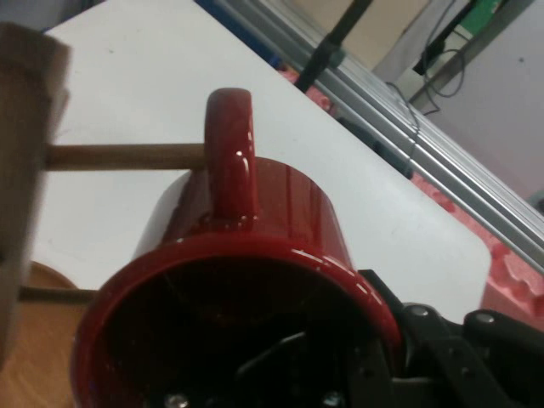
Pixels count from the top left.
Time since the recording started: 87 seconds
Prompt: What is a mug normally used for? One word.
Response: Drinking

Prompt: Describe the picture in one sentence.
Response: A shiny red mug is held close to the camera beside a wooden rack with pegs, above a white table with a metal rail along its far side.

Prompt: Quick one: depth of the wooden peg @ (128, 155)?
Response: approx. 0.172m

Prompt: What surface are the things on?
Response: A white tabletop

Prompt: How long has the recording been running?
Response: The recording has been running for 87 seconds.

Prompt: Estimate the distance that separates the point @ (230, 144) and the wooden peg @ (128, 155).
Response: approx. 0.063m

